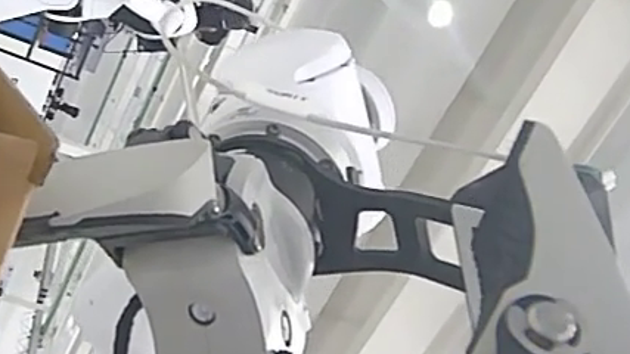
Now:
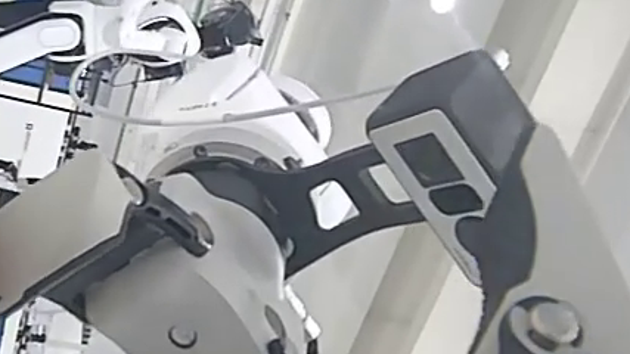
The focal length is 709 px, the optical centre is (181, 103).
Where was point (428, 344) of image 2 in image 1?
[375, 345]
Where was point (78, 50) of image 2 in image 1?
[75, 12]
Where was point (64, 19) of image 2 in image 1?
out of view
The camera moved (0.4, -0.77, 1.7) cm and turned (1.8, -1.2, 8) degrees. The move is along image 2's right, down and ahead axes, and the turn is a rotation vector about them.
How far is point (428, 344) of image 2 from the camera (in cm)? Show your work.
In image 1: (375, 345)
Lens distortion: small
Corrected for the turn = (375, 345) rotated by (-1.8, 1.2, -8) degrees = (427, 341)
Disparity in y = 341 - 344 = -3 px, too small to triangulate
Depth by eye ≈ 542.2 cm
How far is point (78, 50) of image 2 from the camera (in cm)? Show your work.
In image 1: (75, 12)
Lens distortion: small
Corrected for the turn = (75, 12) rotated by (-1.8, 1.2, -8) degrees = (80, 49)
Disparity in x = 80 - 78 = 2 px, too small to triangulate
Depth by eye ≈ 300.0 cm
